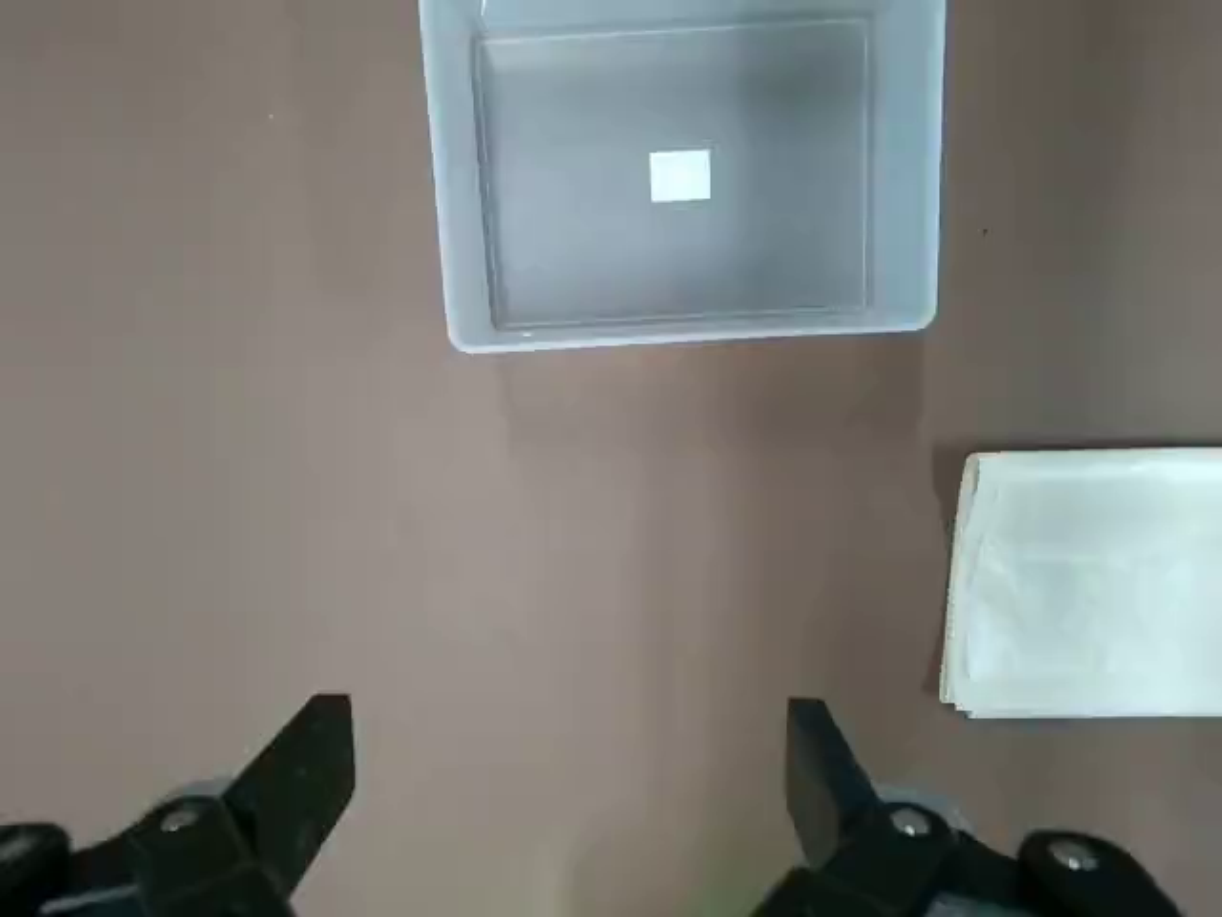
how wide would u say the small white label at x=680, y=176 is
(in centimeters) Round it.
about 4 cm

